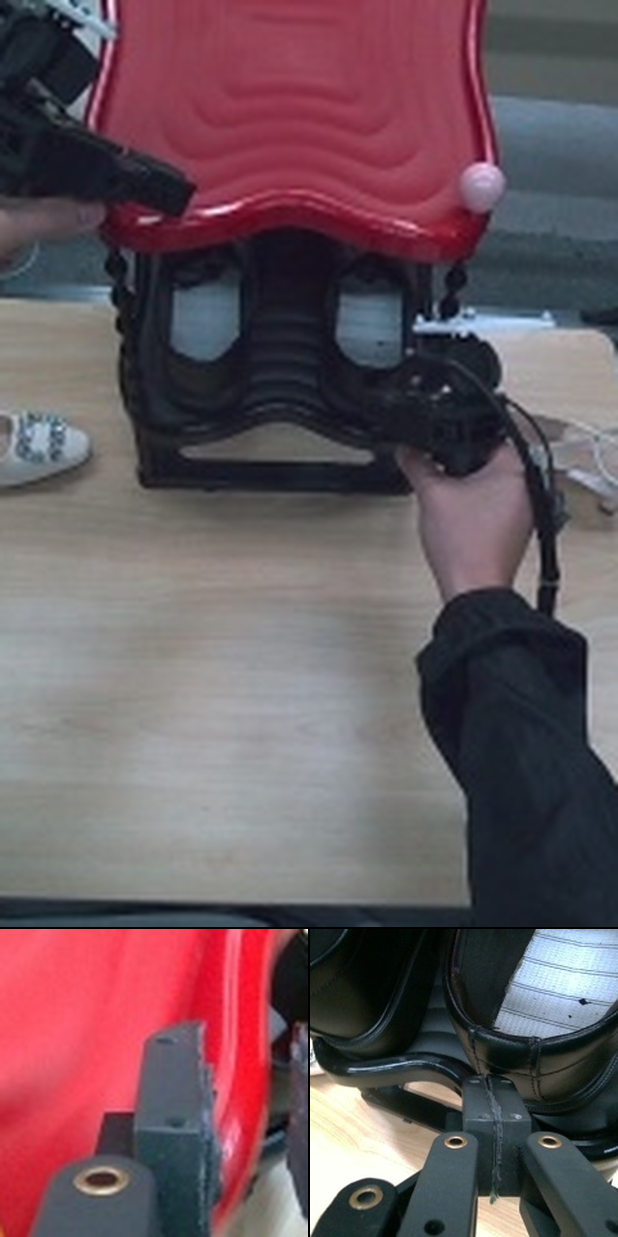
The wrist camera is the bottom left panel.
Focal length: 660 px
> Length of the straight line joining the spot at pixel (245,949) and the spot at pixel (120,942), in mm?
31 millimeters.
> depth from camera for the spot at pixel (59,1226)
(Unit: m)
0.067 meters.
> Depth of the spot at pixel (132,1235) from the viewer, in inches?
2.6 inches.
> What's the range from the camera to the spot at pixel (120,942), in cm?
15.7 centimeters.
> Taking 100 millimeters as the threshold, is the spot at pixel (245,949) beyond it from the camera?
Yes.
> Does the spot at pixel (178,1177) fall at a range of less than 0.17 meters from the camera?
Yes.
